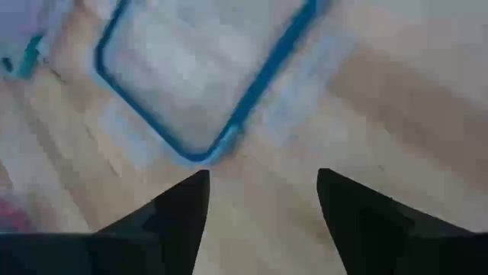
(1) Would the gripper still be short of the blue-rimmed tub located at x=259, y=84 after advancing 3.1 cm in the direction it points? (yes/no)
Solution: Yes.
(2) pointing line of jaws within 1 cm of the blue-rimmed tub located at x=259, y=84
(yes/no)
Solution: No.
